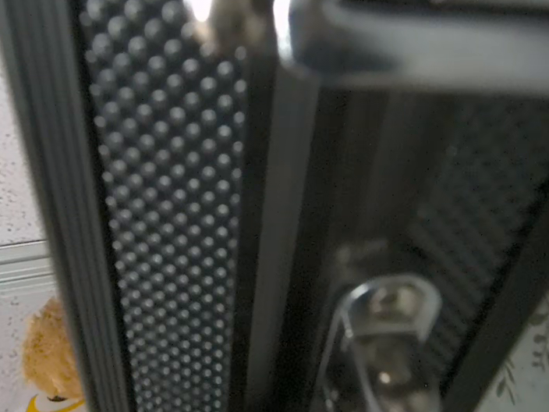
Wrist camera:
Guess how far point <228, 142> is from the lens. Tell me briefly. Estimated at 6.0 centimetres.
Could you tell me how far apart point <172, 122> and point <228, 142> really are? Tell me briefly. Best guess: 0.7 centimetres.
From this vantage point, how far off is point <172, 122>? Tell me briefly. About 5.8 centimetres from the camera.
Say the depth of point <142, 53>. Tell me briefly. 5.5 centimetres, roughly.
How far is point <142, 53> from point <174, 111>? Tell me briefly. About 0.7 centimetres, straight-line.
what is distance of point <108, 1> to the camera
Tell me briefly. Estimated at 5.2 centimetres.
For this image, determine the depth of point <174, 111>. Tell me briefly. Roughly 5.8 centimetres from the viewpoint.
